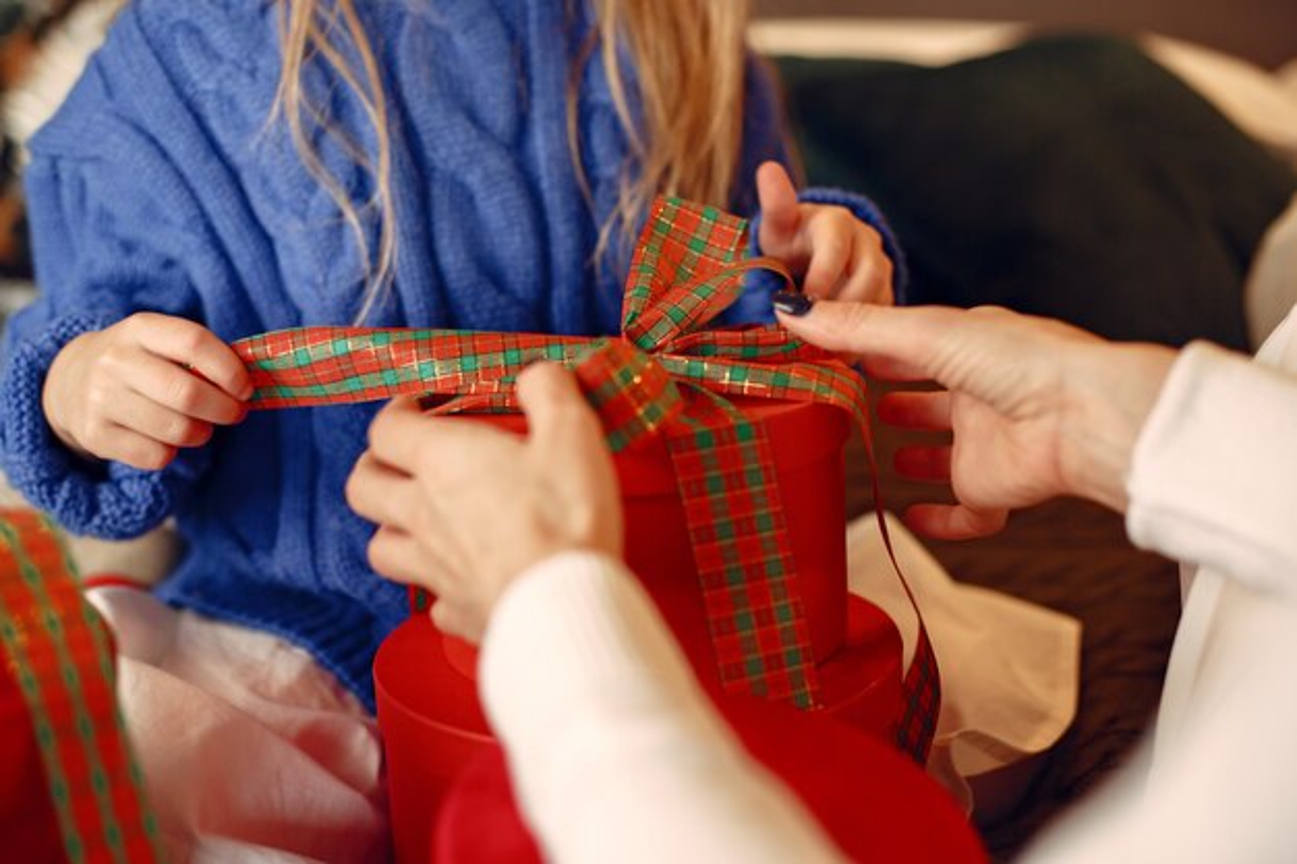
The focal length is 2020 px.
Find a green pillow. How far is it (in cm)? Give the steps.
Location: (1051, 183)
Edge pixels: (790, 104), (1258, 241)
Apparent span = √((1258 - 790)² + (241 - 104)²) = 488 px
Real span ≈ 36.0 cm
Depth = focal length × real span / apparent span = 2020 × 36.0 / 488 = 149.0 cm
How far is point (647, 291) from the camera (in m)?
0.874
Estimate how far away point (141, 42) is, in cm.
101.6
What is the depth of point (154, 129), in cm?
100.3
